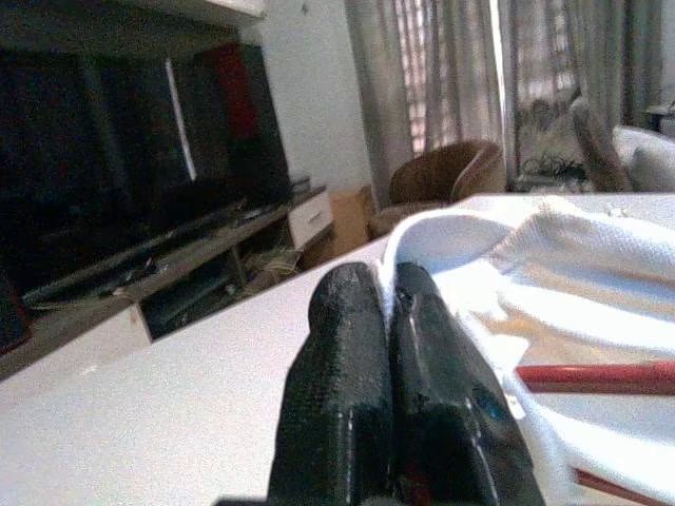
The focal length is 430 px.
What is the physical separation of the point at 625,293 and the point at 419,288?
5.1 centimetres

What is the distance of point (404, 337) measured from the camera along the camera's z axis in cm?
7.0

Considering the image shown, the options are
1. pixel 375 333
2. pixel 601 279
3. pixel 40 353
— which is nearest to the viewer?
pixel 375 333

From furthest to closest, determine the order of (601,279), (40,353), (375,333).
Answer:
(40,353) > (601,279) > (375,333)

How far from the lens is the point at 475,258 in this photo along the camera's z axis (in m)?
0.11

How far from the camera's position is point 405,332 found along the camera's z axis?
0.07 metres

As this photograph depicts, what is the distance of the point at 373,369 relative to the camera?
0.06 m

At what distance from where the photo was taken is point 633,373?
81mm

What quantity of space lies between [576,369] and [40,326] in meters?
1.21

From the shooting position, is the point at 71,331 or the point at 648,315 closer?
the point at 648,315

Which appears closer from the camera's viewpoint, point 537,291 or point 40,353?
point 537,291

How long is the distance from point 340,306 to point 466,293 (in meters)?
0.04

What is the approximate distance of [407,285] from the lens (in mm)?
85

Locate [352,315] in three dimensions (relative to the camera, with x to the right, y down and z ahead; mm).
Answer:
(2, 11, 72)

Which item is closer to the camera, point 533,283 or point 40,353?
point 533,283

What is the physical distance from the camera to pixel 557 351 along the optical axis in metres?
0.09

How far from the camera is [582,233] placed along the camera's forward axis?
0.311 feet

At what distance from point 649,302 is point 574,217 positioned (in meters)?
0.03

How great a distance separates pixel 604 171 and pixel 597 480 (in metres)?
1.24

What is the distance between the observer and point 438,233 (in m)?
0.10

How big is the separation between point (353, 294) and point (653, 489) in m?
0.07

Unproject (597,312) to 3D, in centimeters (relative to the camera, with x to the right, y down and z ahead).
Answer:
(5.8, 1.5, 9.7)

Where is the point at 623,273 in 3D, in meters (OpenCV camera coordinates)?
(0.063, 0.006, 0.095)
